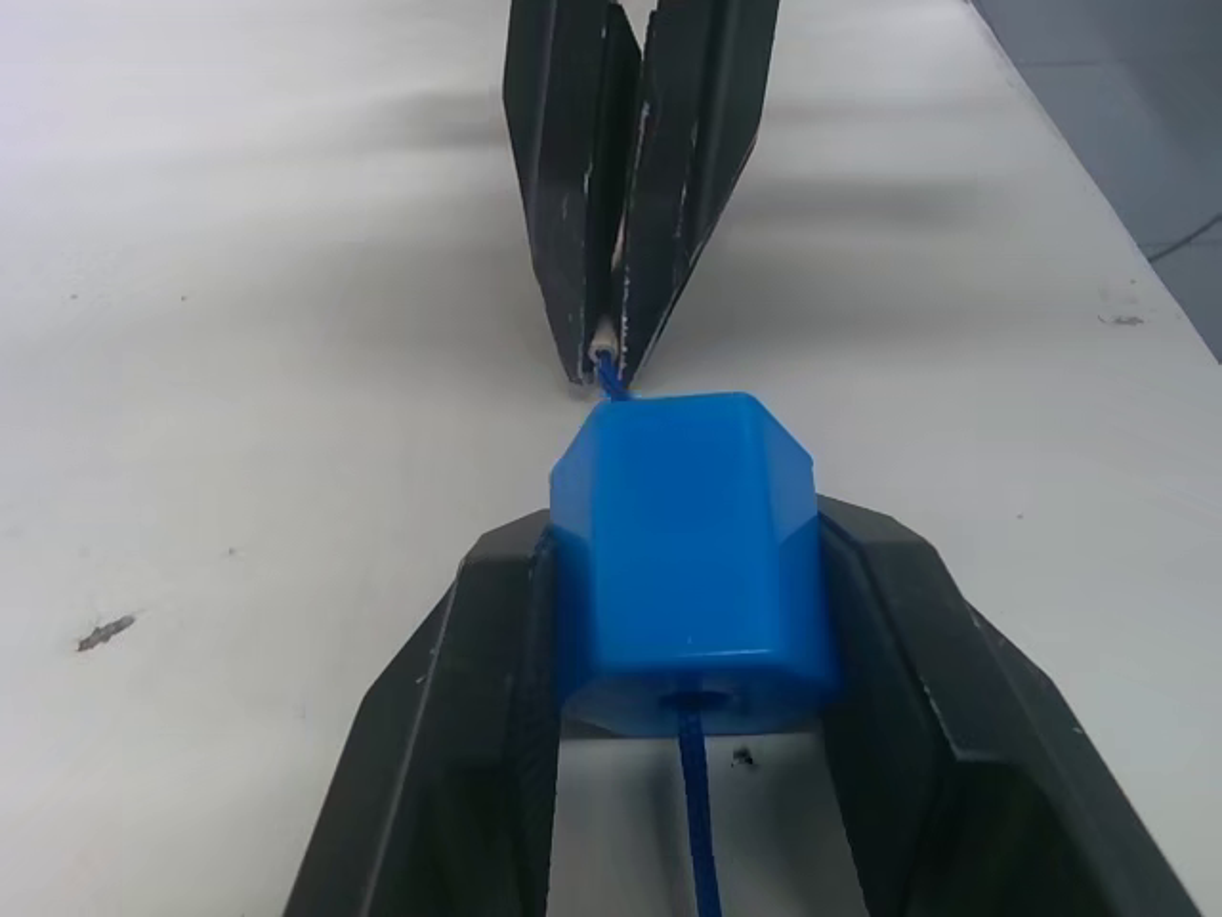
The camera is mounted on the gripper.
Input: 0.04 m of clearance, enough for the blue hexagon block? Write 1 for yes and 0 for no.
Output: 1
